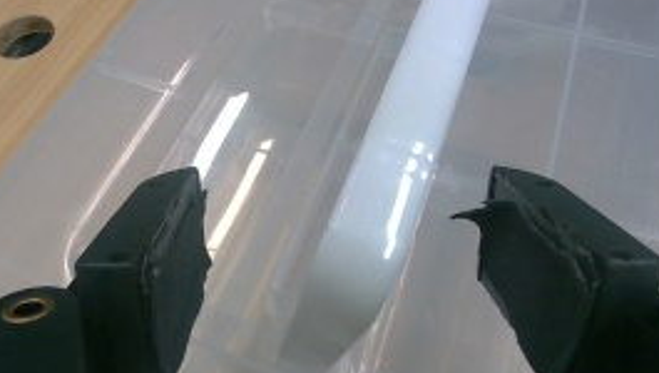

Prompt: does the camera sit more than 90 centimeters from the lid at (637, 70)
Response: No

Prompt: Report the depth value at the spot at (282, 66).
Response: 41.1 centimeters

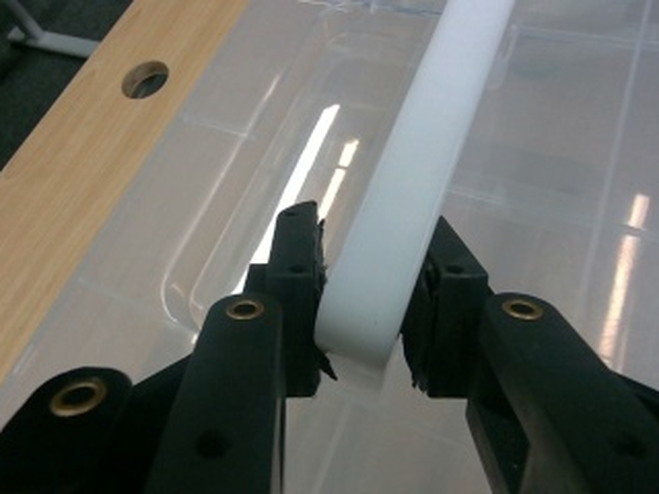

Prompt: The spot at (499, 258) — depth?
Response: 29.5 centimeters

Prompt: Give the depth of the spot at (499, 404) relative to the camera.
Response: 7.5 centimeters

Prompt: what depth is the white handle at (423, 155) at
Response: 9.5 centimeters

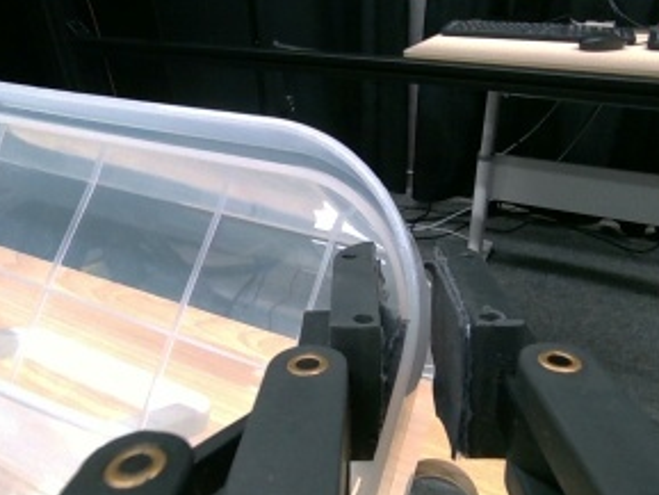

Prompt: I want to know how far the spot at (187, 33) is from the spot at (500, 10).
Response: 90.6 centimeters

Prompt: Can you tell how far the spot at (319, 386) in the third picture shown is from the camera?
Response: 6.8 centimeters

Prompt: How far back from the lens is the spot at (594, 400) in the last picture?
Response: 6.3 centimeters

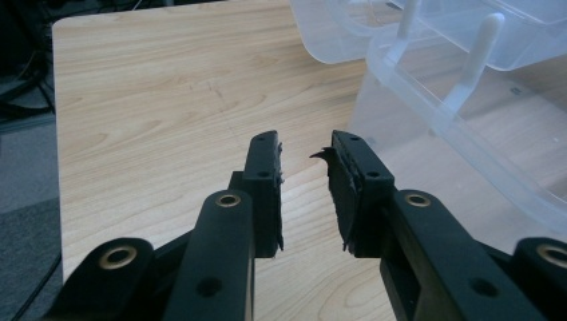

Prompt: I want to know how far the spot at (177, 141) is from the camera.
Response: 27.8 centimeters

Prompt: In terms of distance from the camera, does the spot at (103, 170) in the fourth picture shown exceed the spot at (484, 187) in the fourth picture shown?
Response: Yes

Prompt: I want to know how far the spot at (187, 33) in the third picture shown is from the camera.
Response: 141.4 centimeters

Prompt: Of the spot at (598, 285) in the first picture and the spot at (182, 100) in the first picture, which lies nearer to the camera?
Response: The spot at (598, 285) in the first picture

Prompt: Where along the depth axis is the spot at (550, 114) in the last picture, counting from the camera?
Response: 36.5 centimeters

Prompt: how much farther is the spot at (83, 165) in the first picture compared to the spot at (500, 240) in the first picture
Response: 25.5 centimeters

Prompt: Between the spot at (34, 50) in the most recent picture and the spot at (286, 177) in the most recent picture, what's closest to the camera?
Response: The spot at (286, 177) in the most recent picture

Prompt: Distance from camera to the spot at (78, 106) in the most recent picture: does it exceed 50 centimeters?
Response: No

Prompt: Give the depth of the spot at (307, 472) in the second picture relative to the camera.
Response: 26.2 centimeters

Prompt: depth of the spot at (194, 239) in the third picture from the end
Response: 34.4 centimeters

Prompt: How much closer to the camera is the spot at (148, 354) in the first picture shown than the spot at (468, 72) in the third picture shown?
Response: 86.4 centimeters

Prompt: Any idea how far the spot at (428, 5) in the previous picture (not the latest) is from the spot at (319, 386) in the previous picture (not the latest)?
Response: 172.5 centimeters

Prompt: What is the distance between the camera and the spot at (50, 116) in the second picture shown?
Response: 43.5 centimeters

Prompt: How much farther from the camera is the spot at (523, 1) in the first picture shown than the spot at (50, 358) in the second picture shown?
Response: 12.3 centimeters

